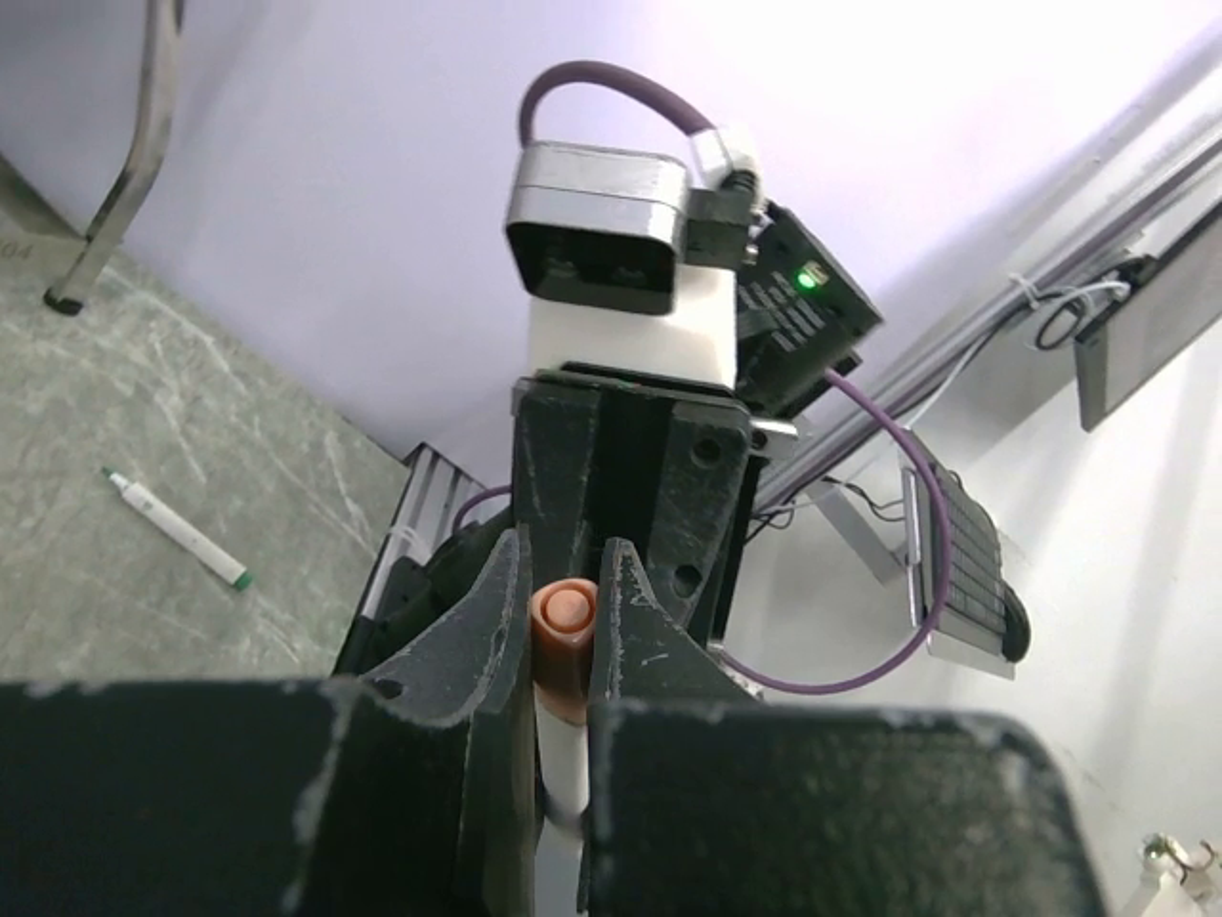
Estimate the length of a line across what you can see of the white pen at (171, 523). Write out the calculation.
Real span: about 11.5 cm
Edges: (103, 469), (249, 586)
Span in the image = sqrt((249 - 103)^2 + (586 - 469)^2) = 187 px
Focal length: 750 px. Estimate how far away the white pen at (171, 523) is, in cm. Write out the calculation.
Distance from the camera = focal length * real span / span in the image = 750 * 11.5 / 187 = 46.1 cm
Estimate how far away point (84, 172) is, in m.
0.646
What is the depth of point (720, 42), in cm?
63.3
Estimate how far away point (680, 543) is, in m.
0.191
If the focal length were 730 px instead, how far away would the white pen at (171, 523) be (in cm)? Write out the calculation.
Distance from the camera = focal length * real span / span in the image = 730 * 11.5 / 187 = 44.9 cm
